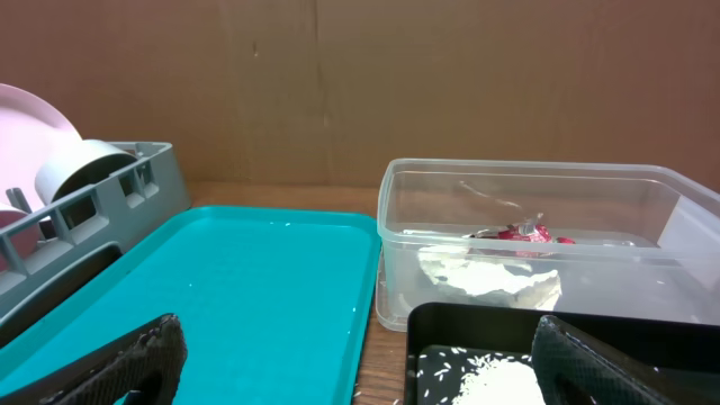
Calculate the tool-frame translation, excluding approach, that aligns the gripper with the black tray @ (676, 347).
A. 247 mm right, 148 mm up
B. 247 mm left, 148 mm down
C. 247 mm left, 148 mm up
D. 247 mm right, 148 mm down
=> D. 247 mm right, 148 mm down
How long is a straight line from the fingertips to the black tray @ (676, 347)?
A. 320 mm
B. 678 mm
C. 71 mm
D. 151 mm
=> A. 320 mm
